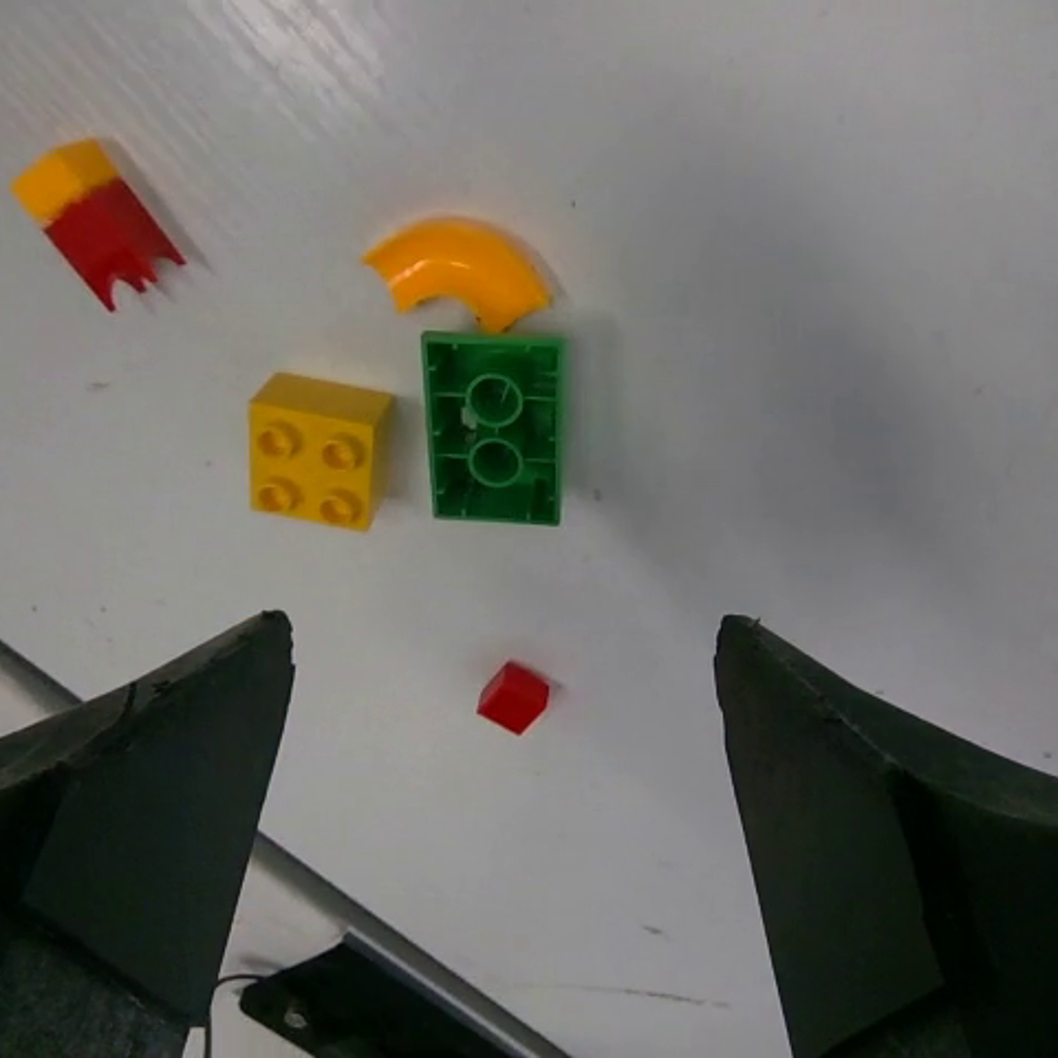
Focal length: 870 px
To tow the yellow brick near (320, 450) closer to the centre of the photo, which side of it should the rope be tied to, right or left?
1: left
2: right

2

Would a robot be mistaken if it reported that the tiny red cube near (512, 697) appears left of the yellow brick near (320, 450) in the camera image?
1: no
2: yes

2

